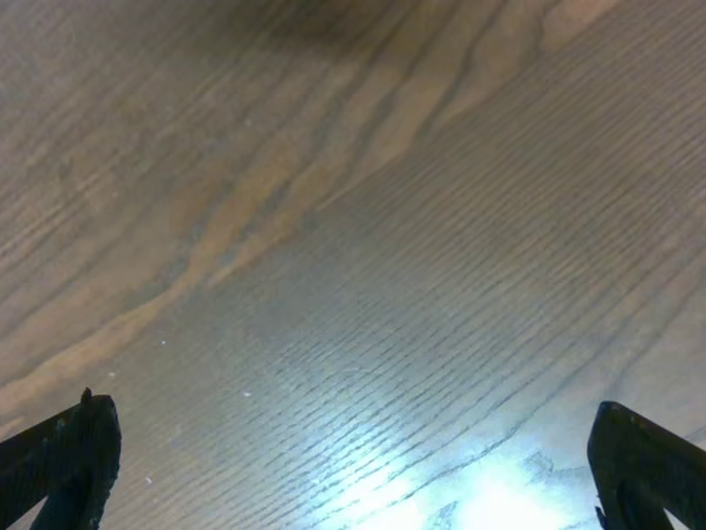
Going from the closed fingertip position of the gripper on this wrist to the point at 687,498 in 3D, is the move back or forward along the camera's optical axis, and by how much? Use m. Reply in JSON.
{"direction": "back", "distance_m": 0.026}

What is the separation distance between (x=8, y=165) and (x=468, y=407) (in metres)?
0.294

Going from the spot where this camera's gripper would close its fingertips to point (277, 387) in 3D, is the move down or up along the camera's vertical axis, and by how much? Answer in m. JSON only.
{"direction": "down", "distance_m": 0.036}

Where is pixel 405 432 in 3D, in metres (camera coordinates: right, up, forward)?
(0.030, -0.096, 0.273)

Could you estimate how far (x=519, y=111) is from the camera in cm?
25.0

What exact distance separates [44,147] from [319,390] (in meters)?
0.207

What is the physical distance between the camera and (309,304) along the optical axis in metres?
0.268

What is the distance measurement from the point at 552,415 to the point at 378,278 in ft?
0.410

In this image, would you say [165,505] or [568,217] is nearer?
[568,217]

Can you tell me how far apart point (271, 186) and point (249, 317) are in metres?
0.074

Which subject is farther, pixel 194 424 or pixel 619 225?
pixel 194 424

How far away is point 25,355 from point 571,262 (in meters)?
0.317

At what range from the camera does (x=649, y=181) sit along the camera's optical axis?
0.251 m

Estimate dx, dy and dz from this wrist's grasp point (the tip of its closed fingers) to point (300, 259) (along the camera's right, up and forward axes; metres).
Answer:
(-0.029, 0.037, 0.170)

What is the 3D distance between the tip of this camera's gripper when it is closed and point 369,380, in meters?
0.179

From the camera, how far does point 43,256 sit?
0.272 m

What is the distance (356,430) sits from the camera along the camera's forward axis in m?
0.275

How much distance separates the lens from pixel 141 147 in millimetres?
263

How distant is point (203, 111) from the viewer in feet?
0.849

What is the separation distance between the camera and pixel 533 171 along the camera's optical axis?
0.832ft

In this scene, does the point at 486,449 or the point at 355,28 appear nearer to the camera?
the point at 355,28

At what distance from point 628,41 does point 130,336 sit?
0.315 meters

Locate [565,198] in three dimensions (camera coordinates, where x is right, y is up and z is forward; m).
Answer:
(0.114, 0.036, 0.254)

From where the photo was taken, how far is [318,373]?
0.272m

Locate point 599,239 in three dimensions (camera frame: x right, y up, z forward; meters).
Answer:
(0.133, 0.014, 0.256)
